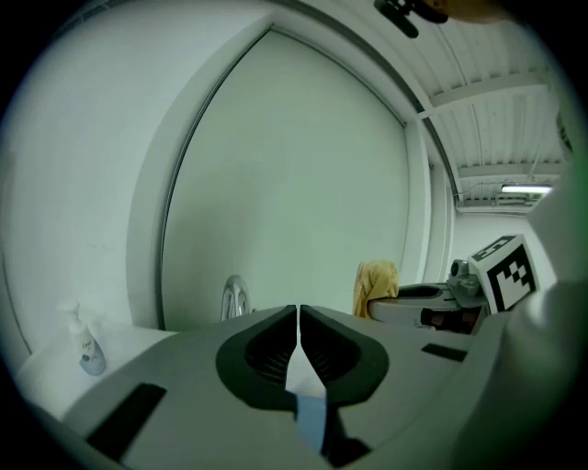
Relative to the camera, is the point at (206, 219) farther off than the point at (333, 170)?
a. No b. Yes
a
What depth would a depth sensor at the camera report for the point at (240, 222)?
a. 79.3 centimeters b. 227.5 centimeters c. 134.3 centimeters d. 46.8 centimeters
d
Compute the depth of the point at (249, 178) in camera coordinates.
a. 47.0 centimeters b. 76.4 centimeters
a
Is it the point at (395, 320) or the point at (356, 257) that's farther from the camera?
a. the point at (356, 257) b. the point at (395, 320)
a
From this vantage point, how far off is the point at (390, 303)?
a. 13.1 centimeters b. 18.4 centimeters c. 9.3 centimeters
a
Could you tell me how far apart the point at (395, 320) and the point at (356, 257) really are?
a. 40.5 centimeters b. 67.3 centimeters
b
Could you work out the distance between the point at (333, 170) and the point at (249, 178)?
a. 79.0 centimeters b. 152.9 centimeters c. 40.8 centimeters
c
